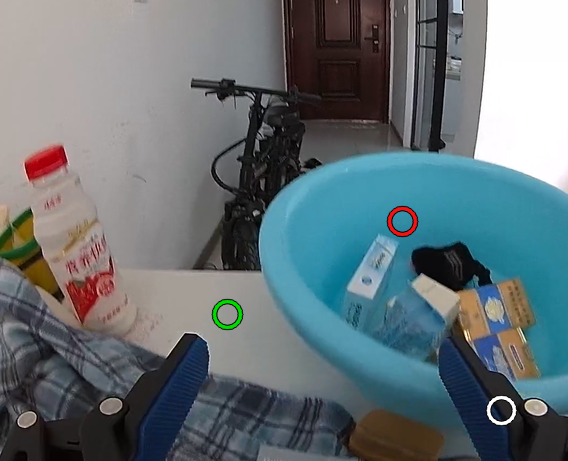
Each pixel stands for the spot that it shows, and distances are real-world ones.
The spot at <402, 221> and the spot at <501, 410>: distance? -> around 29.8 centimeters
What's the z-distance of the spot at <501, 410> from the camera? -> around 6.0 centimeters
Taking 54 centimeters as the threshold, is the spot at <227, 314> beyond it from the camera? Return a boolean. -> false
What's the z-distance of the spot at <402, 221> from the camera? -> around 34.4 centimeters
